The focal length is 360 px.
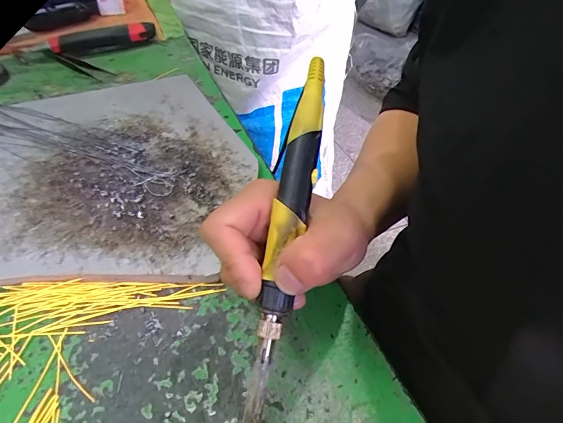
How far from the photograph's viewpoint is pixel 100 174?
300mm

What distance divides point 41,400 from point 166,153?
0.206 meters

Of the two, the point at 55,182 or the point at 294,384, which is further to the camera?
the point at 55,182

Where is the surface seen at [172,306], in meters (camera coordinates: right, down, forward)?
(-0.071, 0.061, 0.233)

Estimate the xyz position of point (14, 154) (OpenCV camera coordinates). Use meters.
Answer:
(-0.233, -0.050, 0.314)

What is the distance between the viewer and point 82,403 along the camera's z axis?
0.622ft

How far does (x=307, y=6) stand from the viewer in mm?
546

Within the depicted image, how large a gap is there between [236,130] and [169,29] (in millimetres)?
289

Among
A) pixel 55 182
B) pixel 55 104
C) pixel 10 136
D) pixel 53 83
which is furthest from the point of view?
pixel 53 83

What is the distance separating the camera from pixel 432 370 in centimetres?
24.0

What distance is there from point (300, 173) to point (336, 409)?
12.9 cm

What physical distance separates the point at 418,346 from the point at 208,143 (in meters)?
0.244

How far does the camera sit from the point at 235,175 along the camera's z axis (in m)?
0.307

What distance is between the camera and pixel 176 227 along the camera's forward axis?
26.5 centimetres

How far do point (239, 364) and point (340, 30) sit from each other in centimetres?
62.2

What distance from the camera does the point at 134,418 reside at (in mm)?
187

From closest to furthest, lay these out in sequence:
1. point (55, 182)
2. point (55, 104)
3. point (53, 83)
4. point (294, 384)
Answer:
point (294, 384) → point (55, 182) → point (55, 104) → point (53, 83)

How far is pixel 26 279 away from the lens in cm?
23.2

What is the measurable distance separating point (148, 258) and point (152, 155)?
11.7 centimetres

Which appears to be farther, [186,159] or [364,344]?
[186,159]

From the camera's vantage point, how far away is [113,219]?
0.874 ft

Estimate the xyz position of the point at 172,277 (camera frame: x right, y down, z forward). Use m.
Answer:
(-0.073, 0.044, 0.238)

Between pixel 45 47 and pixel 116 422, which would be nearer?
pixel 116 422
